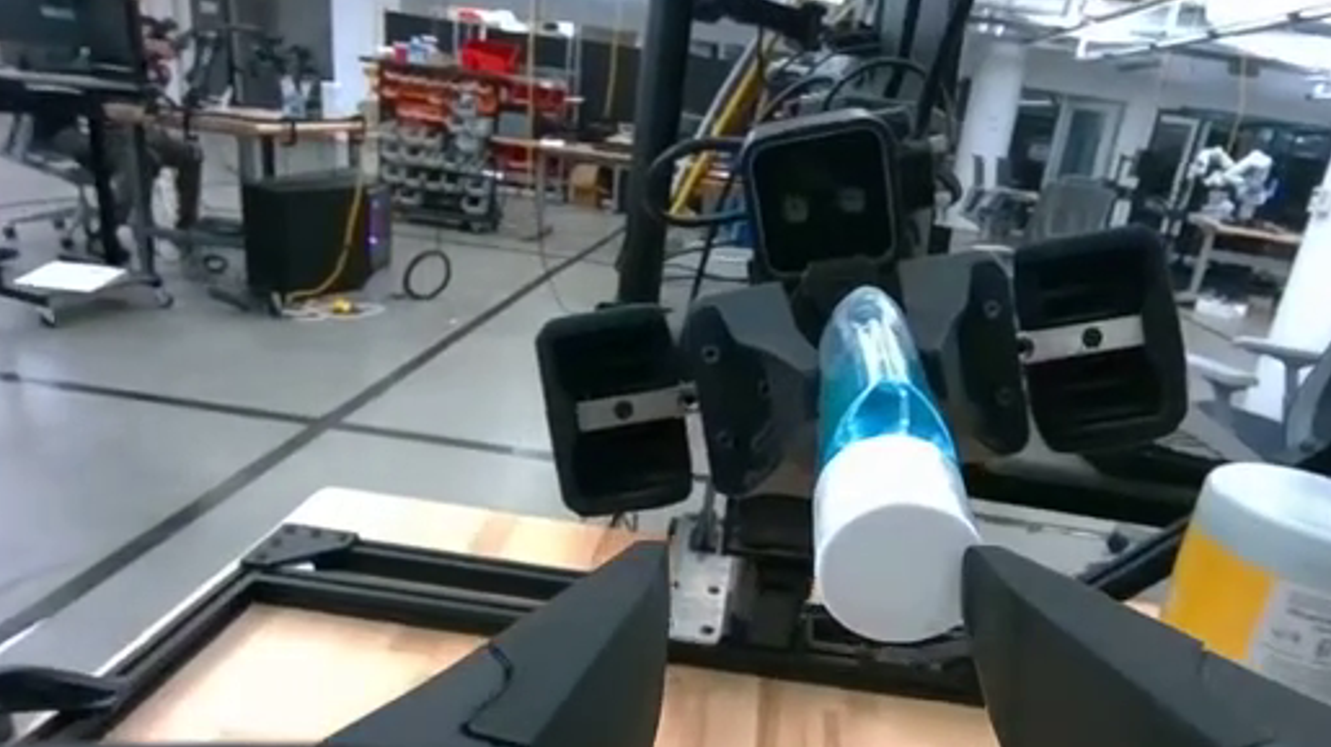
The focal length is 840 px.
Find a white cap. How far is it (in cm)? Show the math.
Position in the image: (895, 526)
Endpoints: (896, 435), (896, 642)
Apparent size = 642 − 435 = 207 px
True size ≈ 2.9 cm
Depth = focal length × true size ÷ apparent size = 840 × 2.9 ÷ 207 = 11.8 cm
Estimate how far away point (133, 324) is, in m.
3.478
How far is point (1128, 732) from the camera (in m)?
0.070
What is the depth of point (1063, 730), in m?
0.081
